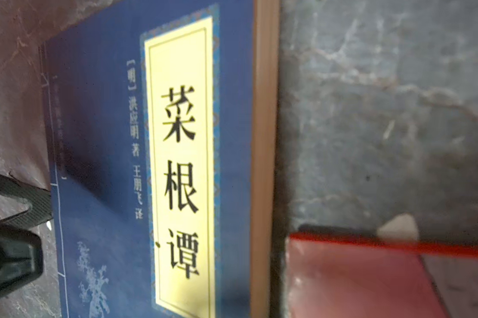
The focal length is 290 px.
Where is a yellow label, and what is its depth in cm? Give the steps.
Location: (178, 51)
Endpoints: (177, 28), (183, 316)
Size in pixels = √((183 - 177)² + (316 - 28)²) = 288 px
Physical size ≈ 9.4 cm
Depth = focal length × physical size / size in pixels = 290 × 9.4 / 288 = 9.5 cm
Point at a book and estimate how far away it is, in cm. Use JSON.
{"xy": [161, 72], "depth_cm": 10.0}
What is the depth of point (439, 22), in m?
0.07
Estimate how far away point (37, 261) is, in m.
0.11
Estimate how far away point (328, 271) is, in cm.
8.1
